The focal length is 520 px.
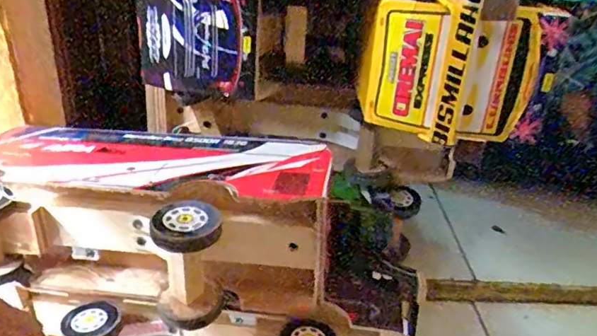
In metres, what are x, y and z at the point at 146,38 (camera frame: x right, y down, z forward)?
(-0.149, -0.127, 0.507)

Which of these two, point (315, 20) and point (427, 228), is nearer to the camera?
point (315, 20)

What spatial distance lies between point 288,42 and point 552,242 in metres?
0.439

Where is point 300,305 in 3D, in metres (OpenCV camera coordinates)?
(0.001, 0.116, 0.435)

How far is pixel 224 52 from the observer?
1.603 feet

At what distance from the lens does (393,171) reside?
60.6 centimetres

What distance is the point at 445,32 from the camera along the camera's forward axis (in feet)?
1.311

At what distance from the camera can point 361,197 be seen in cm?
58.3

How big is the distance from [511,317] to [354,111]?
304 mm

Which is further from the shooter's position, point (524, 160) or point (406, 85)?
point (524, 160)

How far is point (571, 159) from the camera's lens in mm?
686

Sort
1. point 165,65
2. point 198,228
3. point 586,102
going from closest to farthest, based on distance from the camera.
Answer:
point 198,228, point 165,65, point 586,102

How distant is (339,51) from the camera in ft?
1.759

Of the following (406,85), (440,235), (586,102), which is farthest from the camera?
(440,235)

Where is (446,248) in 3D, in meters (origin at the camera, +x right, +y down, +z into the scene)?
(0.193, 0.106, 0.685)

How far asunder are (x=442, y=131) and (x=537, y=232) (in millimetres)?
374

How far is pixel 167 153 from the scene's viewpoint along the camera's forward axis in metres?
0.479

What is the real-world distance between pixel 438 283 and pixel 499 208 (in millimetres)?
199

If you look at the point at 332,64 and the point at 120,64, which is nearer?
the point at 332,64

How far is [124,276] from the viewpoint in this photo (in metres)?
0.463

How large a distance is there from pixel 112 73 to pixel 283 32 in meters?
0.227

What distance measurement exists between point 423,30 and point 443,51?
2.4 cm

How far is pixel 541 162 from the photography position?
0.712m
